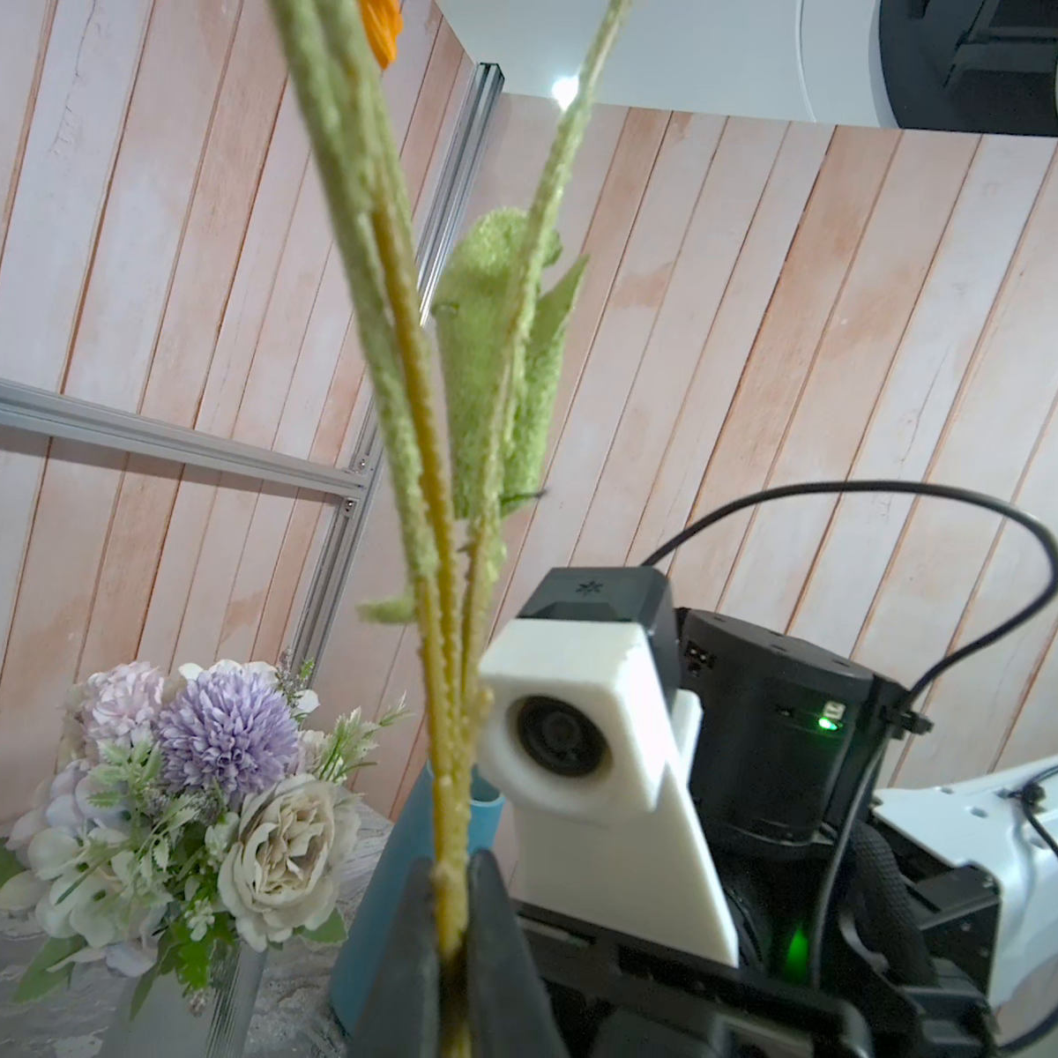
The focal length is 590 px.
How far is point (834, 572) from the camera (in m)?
0.666
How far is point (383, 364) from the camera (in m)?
0.068
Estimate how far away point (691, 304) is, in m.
0.735
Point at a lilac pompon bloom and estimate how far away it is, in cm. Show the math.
Pixel: (223, 725)
Edge pixels: (191, 677), (251, 793)
Span in pixels = √((251 - 191)² + (793 - 677)²) = 131 px
Actual span ≈ 5.5 cm
Depth = focal length · actual span / span in pixels = 590 · 5.5 / 131 = 24.8 cm
